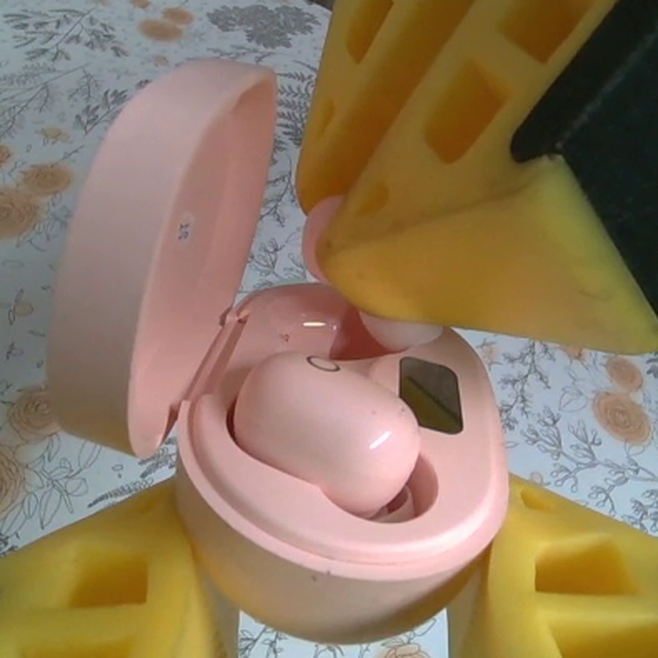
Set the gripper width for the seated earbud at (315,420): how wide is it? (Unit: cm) Approximately 1.3 cm.
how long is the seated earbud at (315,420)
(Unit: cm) I make the seated earbud at (315,420) about 2.0 cm.
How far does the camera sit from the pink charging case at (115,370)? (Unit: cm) 6.2 cm, roughly.
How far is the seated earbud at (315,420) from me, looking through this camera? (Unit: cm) Looks like 6.7 cm.
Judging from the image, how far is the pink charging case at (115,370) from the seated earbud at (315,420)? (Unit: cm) It comes to 2.1 cm.
